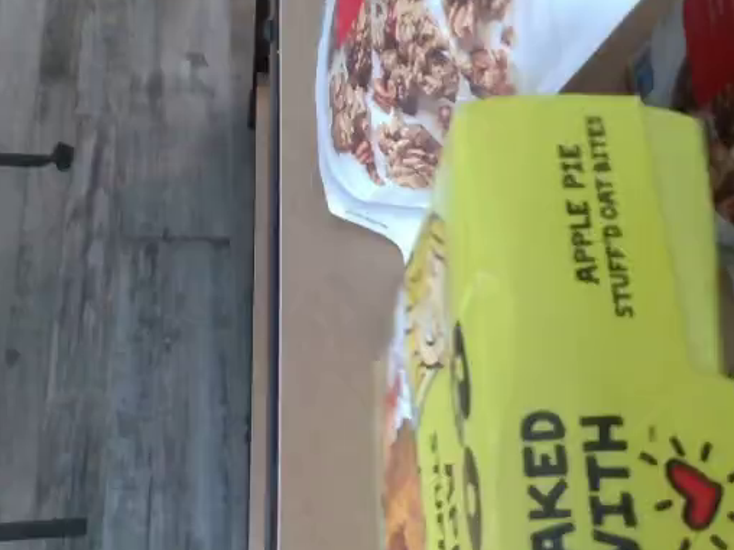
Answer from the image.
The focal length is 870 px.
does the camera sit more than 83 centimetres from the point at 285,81 No.
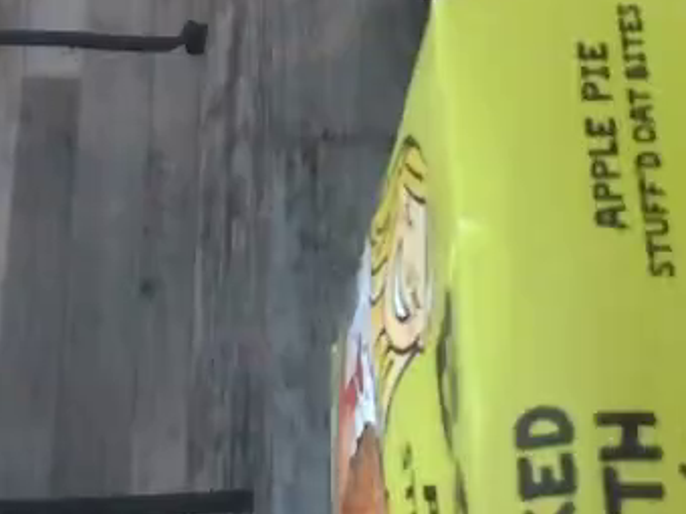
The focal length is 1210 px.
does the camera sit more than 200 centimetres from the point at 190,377 No.
